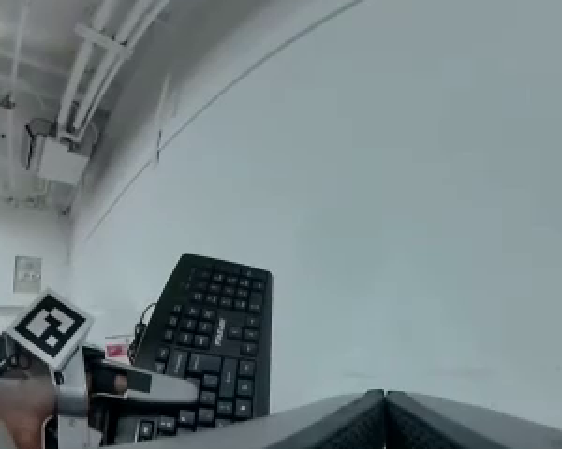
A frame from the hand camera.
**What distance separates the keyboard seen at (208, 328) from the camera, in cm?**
I'd estimate 37.2 centimeters.

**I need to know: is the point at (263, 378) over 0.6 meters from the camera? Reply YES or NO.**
NO.

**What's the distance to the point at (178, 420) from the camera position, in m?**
The point at (178, 420) sits about 0.269 meters away.

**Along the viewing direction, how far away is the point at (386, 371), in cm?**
Approximately 49.8 centimeters.

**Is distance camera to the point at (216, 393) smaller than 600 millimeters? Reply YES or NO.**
YES.

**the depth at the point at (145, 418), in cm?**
Estimated at 26.6 centimeters.

